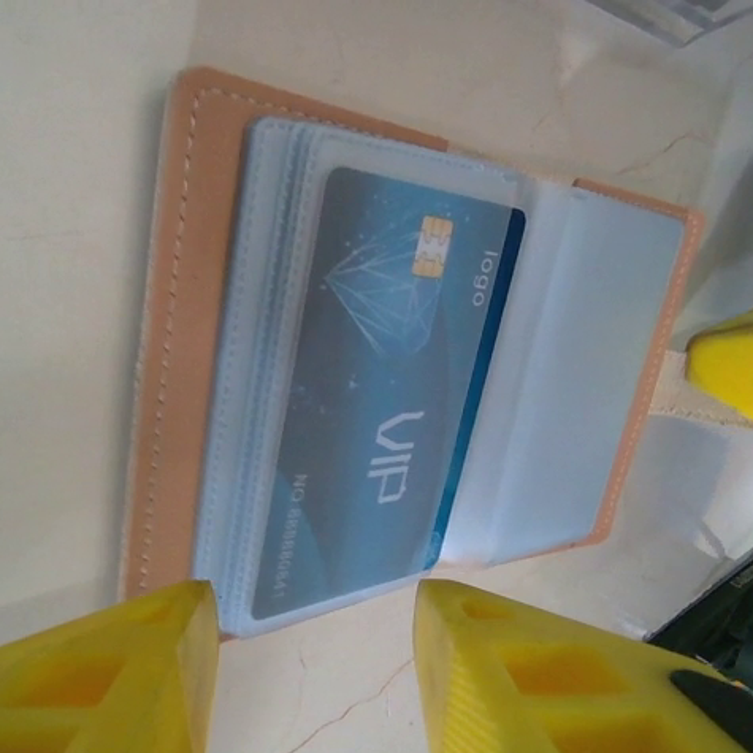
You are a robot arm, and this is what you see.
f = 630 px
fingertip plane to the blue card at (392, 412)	1.6 inches
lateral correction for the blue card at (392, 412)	right
